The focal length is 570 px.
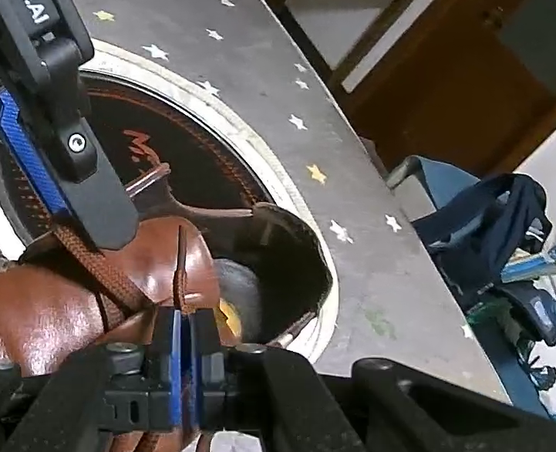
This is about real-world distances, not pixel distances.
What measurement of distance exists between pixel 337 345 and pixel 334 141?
0.301m

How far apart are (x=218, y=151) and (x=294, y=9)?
110.79 inches

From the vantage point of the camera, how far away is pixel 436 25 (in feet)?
7.895

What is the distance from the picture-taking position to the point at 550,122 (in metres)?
1.968

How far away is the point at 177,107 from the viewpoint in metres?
0.467

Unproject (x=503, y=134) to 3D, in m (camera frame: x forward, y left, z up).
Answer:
(2.313, -0.980, 0.370)

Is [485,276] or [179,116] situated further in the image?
[485,276]

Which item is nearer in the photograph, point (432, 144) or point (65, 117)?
point (65, 117)

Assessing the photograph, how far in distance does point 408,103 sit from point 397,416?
9.095 ft

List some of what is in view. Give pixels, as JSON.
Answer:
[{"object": "lace", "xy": [120, 288]}]

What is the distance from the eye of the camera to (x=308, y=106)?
0.659 m

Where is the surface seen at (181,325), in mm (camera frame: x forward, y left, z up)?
(125, 21, -22)

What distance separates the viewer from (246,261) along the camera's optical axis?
0.307 metres

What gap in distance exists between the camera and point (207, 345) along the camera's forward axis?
111 mm

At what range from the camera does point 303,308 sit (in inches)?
10.81

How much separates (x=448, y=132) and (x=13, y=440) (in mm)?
2614

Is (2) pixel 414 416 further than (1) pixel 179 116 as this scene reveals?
No

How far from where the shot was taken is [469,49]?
8.195ft
